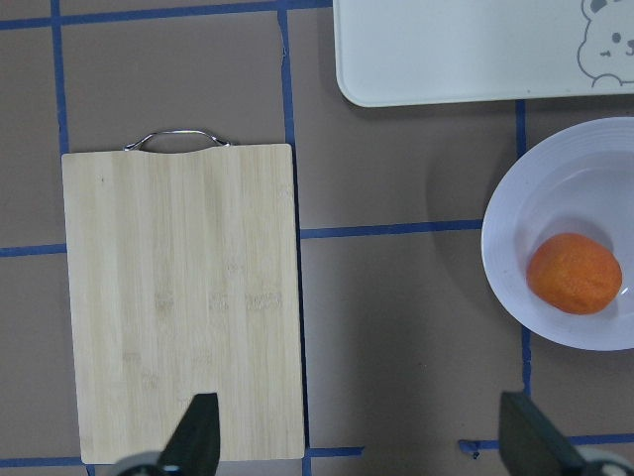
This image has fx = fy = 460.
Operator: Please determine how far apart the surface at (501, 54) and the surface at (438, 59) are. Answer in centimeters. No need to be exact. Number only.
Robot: 7
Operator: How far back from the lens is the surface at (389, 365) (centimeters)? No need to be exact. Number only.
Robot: 49
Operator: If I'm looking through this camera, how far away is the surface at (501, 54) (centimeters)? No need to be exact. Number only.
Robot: 47
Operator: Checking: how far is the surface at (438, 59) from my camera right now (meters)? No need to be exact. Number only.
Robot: 0.47
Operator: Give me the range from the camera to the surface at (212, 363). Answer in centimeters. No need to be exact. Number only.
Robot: 48
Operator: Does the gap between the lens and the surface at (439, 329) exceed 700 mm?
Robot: no
